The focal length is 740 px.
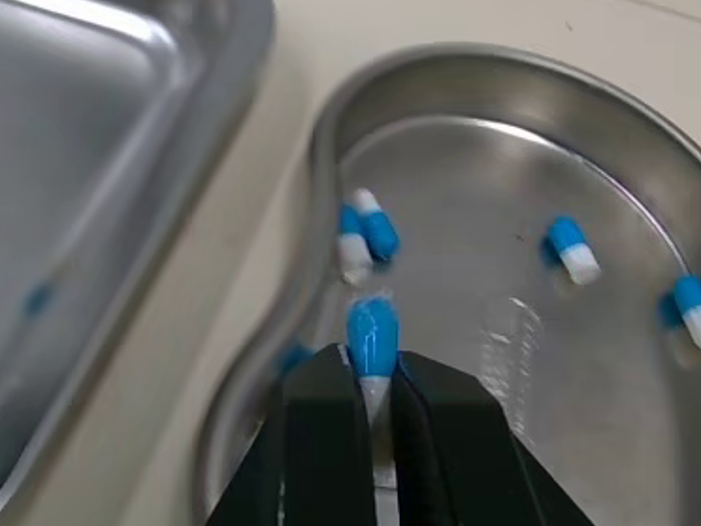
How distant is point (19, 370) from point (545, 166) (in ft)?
0.514

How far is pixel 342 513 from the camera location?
0.063 meters

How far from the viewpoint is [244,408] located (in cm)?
13.4

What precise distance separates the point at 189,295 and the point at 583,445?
0.099 m

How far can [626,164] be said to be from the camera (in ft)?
0.708

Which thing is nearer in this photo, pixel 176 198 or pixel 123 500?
pixel 123 500

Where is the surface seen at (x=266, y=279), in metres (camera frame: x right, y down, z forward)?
(-0.021, 0.005, 0.175)

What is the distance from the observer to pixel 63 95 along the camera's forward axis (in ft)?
0.685

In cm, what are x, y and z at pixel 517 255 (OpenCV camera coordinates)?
(4.5, -0.2, 20.3)

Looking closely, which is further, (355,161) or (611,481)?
(355,161)

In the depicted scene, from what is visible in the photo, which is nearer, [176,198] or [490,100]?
[176,198]

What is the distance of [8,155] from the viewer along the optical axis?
191 mm

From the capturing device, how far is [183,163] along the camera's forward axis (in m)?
0.168

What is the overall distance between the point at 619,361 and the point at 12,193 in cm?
16.2

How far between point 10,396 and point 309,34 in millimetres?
159

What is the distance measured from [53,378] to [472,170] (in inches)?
5.27

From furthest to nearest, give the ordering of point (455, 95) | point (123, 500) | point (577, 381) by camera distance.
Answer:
point (455, 95) > point (577, 381) > point (123, 500)

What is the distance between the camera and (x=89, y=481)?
0.449 feet

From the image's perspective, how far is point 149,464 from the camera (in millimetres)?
141

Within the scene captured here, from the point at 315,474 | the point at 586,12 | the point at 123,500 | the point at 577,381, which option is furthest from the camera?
the point at 586,12

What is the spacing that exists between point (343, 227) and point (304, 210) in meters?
0.020

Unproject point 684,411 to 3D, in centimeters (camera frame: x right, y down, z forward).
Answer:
(8.2, 3.7, 17.9)

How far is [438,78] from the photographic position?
210 mm
